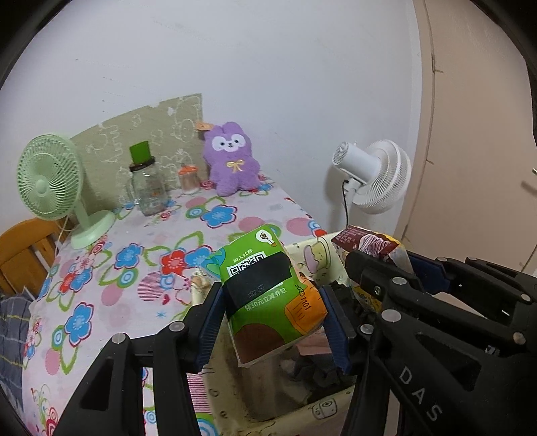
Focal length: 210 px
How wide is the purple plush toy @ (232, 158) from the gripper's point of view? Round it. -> 0.12 m.
